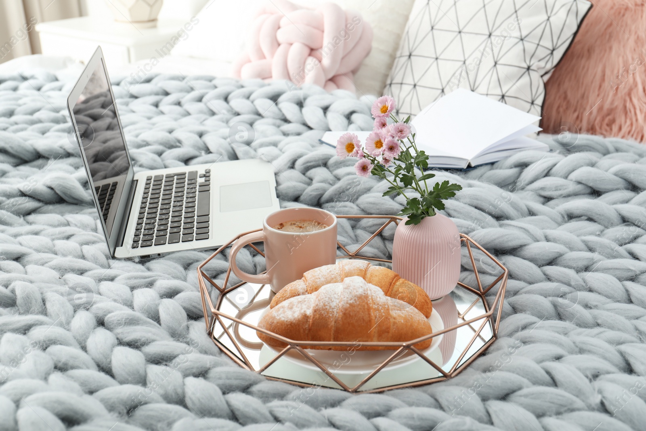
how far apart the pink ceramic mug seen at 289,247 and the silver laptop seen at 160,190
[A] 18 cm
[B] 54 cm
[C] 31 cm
C
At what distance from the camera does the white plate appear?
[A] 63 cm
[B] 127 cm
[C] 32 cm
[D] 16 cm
A
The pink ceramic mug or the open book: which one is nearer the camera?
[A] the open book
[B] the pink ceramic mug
B
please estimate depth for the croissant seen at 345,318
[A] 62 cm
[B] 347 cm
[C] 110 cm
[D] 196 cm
A
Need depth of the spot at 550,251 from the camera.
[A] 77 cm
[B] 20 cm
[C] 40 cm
A
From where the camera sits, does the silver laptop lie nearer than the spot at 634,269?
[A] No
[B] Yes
A
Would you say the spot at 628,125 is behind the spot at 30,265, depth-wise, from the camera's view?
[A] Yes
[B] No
A
